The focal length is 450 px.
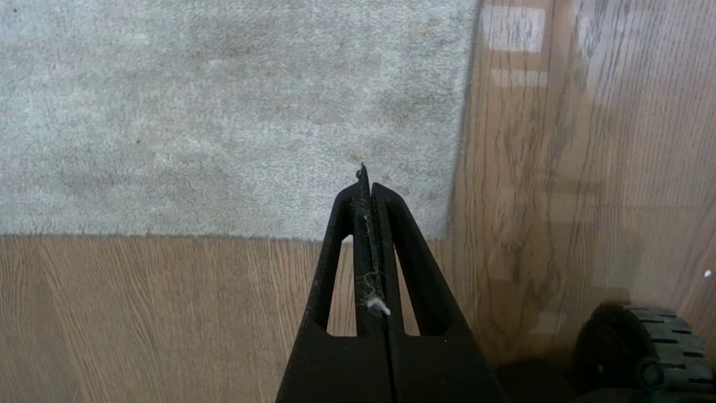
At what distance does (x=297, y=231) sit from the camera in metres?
0.489

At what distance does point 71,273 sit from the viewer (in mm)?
531

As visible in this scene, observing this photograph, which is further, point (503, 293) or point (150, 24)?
point (503, 293)

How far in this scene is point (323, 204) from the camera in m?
0.479

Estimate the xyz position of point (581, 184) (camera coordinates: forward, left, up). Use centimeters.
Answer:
(50.0, -24.0, 1.7)

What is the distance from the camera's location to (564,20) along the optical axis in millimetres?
442

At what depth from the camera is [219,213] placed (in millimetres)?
488

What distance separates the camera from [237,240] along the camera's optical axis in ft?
1.672

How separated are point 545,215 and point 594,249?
0.246ft

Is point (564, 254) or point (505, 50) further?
point (564, 254)

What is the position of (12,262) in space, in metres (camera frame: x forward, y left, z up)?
(0.530, 0.438, -0.077)

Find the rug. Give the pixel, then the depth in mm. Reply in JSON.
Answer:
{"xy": [176, 96], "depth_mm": 445}

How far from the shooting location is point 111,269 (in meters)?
0.525

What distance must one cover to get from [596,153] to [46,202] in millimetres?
609

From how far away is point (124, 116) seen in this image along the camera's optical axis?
451 millimetres

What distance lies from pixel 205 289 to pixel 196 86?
9.56 inches

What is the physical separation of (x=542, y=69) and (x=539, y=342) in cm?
33.2

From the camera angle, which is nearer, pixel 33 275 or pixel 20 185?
pixel 20 185
